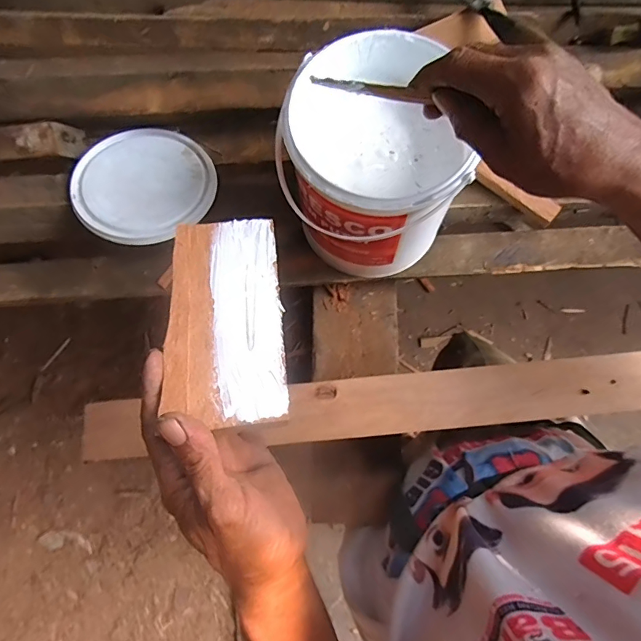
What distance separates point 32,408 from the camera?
1.256 m

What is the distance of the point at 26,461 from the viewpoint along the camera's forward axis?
124.3 centimetres

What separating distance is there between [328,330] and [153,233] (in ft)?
0.800

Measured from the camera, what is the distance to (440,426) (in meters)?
0.433

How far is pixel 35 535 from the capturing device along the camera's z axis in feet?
3.999

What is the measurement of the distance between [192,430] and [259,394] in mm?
47

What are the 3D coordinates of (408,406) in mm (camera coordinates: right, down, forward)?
(85, 83, 436)

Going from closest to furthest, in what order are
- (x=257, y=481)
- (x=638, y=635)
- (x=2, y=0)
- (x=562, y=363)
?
(x=638, y=635)
(x=257, y=481)
(x=562, y=363)
(x=2, y=0)

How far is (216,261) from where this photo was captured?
13.00 inches

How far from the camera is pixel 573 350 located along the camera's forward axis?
1.307 metres

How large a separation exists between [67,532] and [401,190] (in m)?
1.290

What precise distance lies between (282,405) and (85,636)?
1291 mm

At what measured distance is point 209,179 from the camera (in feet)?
1.884

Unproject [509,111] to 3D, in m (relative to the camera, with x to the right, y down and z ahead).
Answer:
(0.114, -0.127, 0.273)

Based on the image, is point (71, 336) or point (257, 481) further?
point (71, 336)

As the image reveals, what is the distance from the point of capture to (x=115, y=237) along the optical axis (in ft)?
1.746

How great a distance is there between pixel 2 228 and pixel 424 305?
3.464ft

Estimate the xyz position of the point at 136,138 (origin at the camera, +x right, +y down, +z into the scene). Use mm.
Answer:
(-236, -234, 581)

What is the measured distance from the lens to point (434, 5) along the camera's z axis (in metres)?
0.630

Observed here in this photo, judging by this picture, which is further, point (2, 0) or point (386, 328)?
point (2, 0)

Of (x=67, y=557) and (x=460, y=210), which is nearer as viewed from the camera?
(x=460, y=210)

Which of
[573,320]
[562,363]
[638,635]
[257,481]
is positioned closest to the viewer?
[638,635]

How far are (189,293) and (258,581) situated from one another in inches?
7.49
